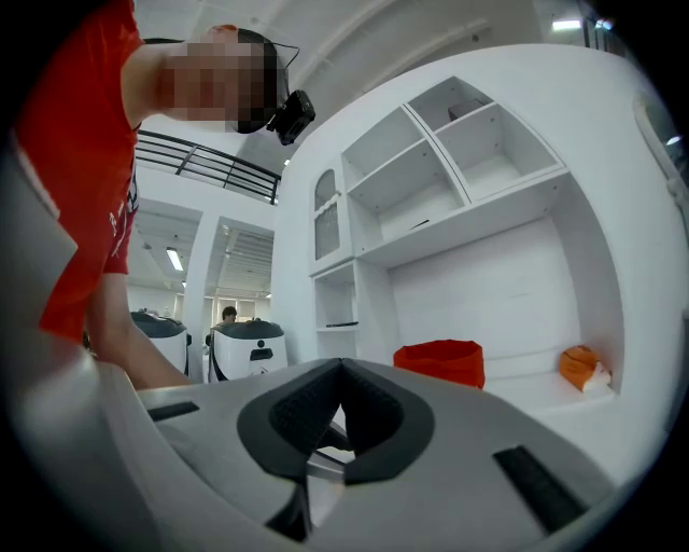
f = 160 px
Q: What distance separates pixel x=477, y=189 from the camera? A rough figure will do.
A: 476 millimeters from the camera.
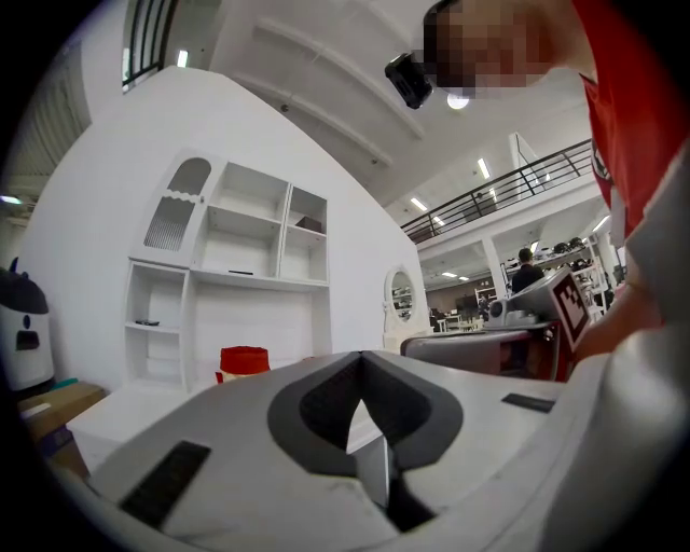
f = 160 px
Q: What distance separates pixel x=266, y=283 from the camera? A rough figure will do.
A: 777 millimeters from the camera.
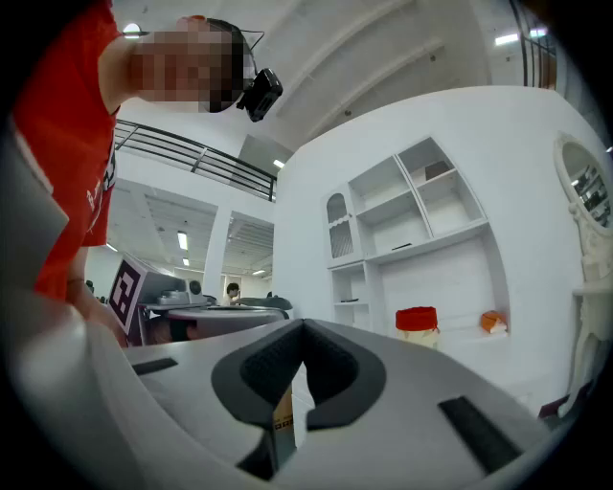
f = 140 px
Q: What distance separates pixel x=301, y=138 from the camera? A rough figure will do.
A: 3448 millimeters from the camera.
